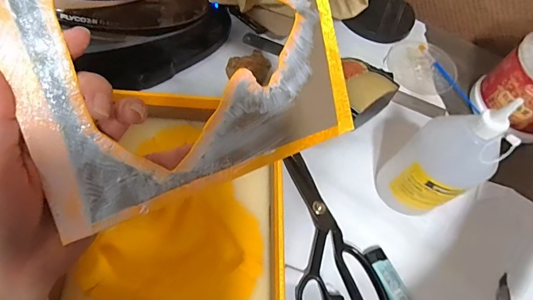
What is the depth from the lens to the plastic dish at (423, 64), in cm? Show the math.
Opposite edges: (387, 68), (456, 68)
True size across the view ≈ 10.8 cm
Size in pixels = 456 - 387 = 69 px
Focal length ≈ 360 px
Depth = focal length · true size / size in pixels = 360 · 10.8 / 69 = 56.3 cm
